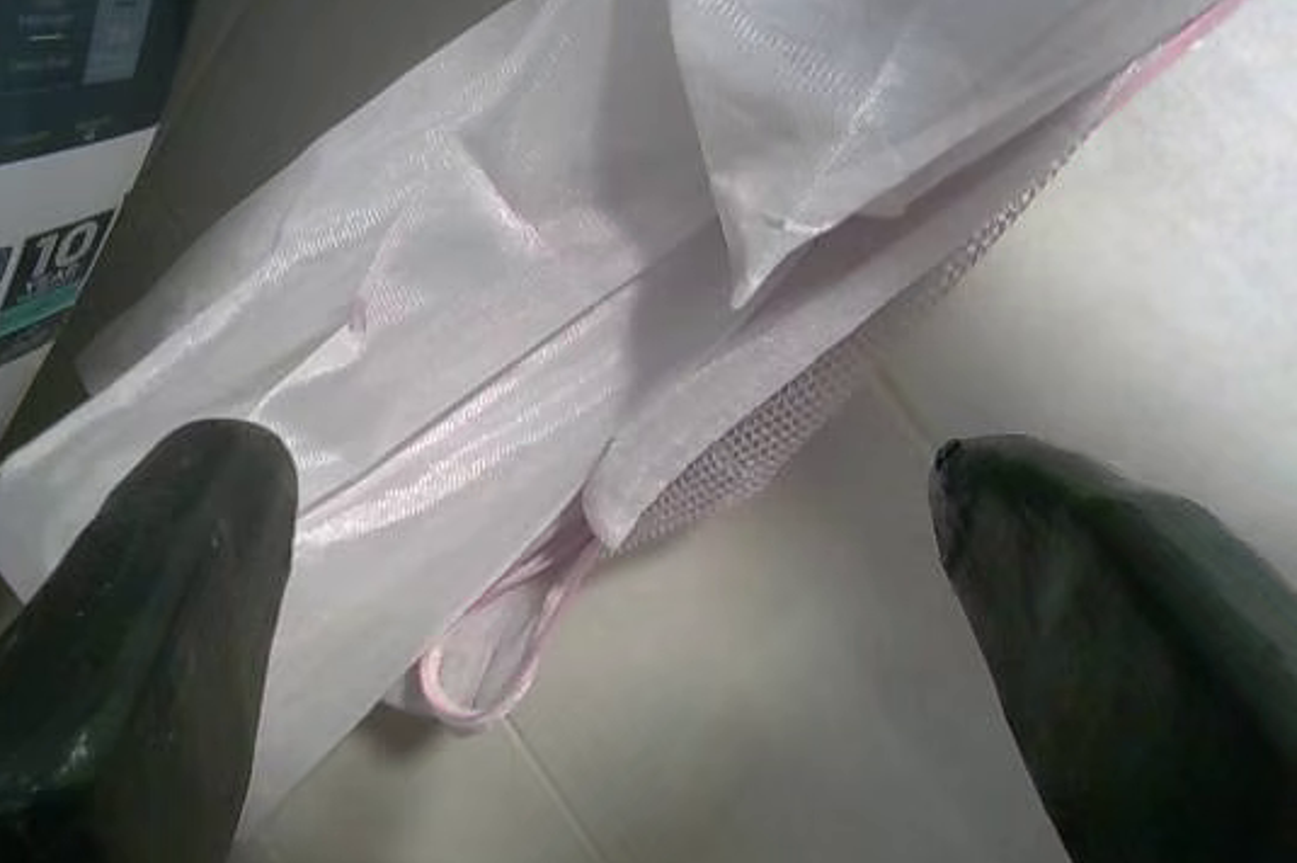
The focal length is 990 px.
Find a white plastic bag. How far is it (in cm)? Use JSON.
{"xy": [798, 71], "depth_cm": 24.7}
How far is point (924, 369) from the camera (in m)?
0.369
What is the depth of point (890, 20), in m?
0.241
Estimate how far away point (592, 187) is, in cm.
31.0
